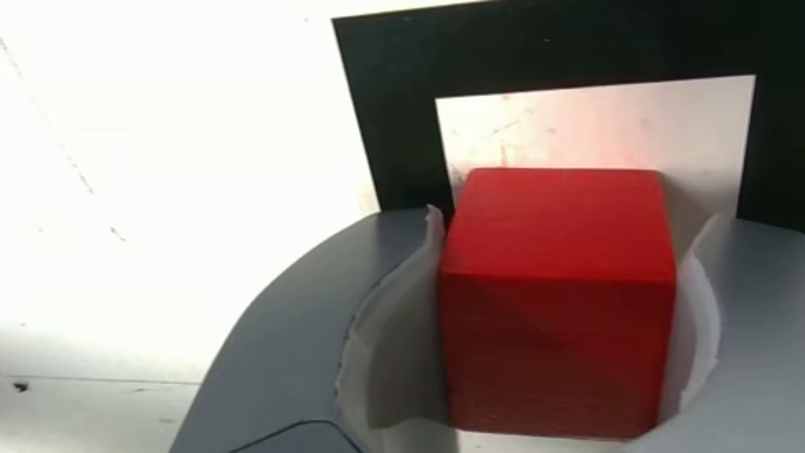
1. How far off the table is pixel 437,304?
42 mm
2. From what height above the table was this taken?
122 mm
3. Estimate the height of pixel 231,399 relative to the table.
76 mm
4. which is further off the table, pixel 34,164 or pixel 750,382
pixel 750,382
